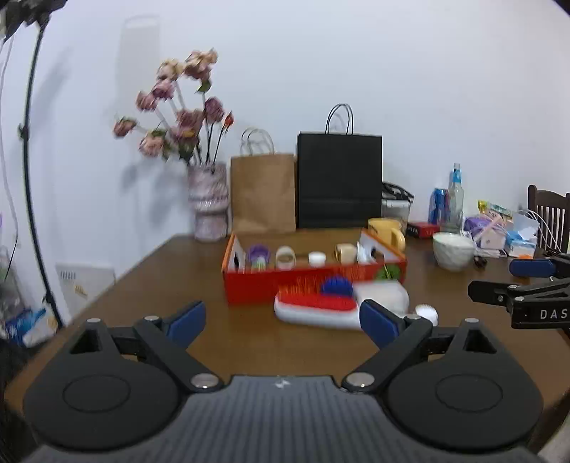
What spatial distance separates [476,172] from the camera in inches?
33.04

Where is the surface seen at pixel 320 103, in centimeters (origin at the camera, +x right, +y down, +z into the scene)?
(12.1, -44.3, 79.9)

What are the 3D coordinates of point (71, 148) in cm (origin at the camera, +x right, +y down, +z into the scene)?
(-91.9, -38.5, 82.7)

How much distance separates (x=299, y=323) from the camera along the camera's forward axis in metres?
0.390

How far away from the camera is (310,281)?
0.439 m

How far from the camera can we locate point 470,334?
3.00 inches

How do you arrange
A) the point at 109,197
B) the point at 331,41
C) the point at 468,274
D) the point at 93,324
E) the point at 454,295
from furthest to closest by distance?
the point at 109,197 → the point at 331,41 → the point at 468,274 → the point at 454,295 → the point at 93,324

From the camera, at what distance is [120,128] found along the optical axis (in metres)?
0.652

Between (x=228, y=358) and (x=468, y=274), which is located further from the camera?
(x=468, y=274)

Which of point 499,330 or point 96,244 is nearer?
point 499,330

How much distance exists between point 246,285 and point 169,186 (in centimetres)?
63.0

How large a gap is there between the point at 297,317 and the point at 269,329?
0.045m

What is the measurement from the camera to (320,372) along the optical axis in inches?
11.37

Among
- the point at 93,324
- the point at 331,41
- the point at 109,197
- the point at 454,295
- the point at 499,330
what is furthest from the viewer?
the point at 109,197

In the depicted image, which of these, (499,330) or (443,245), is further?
(443,245)

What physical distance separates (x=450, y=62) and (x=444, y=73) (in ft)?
0.223

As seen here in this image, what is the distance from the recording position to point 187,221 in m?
0.919

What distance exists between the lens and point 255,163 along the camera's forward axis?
2.655ft

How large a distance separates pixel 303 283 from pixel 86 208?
1012mm

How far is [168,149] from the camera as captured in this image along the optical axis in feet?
2.320

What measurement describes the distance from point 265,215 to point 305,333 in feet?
1.670

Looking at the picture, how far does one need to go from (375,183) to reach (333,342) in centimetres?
55.3

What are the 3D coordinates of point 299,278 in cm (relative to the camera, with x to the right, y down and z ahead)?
(2.5, 6.8, 43.5)
